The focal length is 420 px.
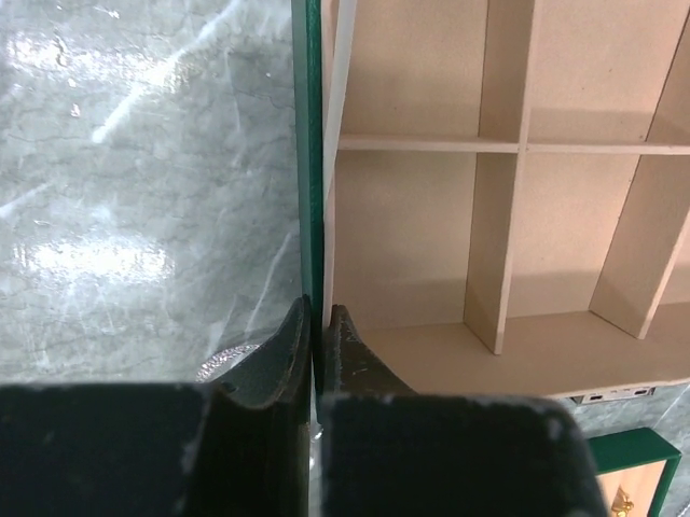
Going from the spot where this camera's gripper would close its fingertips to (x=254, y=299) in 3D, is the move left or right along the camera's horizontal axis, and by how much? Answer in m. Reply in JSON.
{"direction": "left", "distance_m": 0.033}

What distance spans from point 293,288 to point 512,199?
96 mm

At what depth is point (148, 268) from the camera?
16.8cm

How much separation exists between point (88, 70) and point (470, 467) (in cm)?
16.6

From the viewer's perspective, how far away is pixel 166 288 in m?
0.17

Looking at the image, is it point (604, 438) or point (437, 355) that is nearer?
point (437, 355)

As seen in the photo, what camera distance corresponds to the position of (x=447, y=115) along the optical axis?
6.50 inches

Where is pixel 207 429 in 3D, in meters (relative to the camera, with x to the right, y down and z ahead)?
(-0.011, 0.014, 0.034)

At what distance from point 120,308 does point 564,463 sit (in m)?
0.18

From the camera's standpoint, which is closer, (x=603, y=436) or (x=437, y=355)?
(x=437, y=355)

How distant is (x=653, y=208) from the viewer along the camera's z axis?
0.18 m

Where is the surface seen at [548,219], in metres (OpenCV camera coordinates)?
(0.093, -0.019, 0.191)

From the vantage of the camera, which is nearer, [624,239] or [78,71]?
[78,71]

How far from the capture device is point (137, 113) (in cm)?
14.9

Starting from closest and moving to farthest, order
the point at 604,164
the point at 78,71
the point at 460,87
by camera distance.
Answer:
the point at 78,71
the point at 460,87
the point at 604,164

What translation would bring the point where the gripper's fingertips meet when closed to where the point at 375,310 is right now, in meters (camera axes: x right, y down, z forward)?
(0.020, 0.005, 0.041)

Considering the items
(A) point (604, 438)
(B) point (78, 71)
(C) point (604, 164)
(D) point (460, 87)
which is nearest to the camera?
(B) point (78, 71)

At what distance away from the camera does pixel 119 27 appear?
139 millimetres

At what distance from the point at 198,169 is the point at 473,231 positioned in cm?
11.6

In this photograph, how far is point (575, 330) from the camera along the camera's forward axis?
19.7 cm

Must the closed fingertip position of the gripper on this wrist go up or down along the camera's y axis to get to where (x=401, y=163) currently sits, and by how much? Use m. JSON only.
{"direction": "up", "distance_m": 0.057}

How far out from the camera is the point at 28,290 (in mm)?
160

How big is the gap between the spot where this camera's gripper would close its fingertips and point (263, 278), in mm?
44

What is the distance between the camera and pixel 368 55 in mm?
152

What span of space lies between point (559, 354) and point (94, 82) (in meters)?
0.21

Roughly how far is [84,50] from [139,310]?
0.318ft

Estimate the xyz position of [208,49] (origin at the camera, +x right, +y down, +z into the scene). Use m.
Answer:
(-0.047, -0.075, 0.147)
